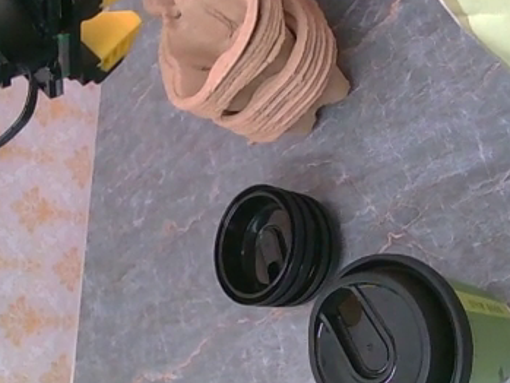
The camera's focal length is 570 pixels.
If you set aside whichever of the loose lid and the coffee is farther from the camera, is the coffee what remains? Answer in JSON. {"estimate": "yes"}
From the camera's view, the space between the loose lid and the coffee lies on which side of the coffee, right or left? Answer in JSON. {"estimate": "left"}
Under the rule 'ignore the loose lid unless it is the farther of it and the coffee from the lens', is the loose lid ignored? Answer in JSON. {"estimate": "no"}
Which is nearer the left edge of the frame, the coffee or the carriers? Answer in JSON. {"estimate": "the carriers"}
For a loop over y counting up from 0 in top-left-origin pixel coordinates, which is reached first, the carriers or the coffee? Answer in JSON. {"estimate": "the carriers"}
